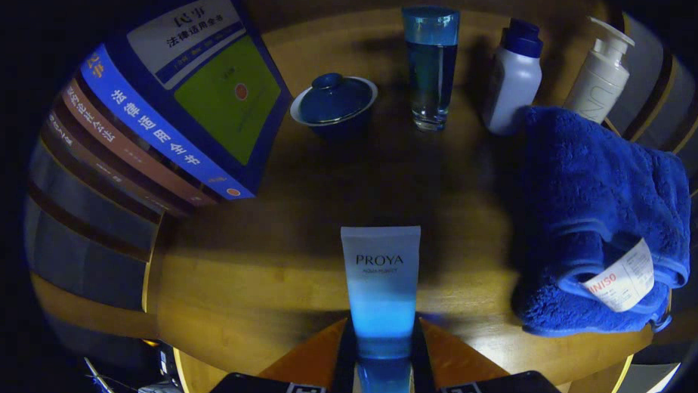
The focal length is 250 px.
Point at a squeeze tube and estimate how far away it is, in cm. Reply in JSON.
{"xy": [381, 300], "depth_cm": 10.5}
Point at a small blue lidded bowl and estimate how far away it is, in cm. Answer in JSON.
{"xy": [335, 102], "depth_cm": 16.8}
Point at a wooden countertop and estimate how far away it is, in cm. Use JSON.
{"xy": [259, 277], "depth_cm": 17.8}
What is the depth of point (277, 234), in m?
0.192
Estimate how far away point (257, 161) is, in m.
0.207
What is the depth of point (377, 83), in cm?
24.7
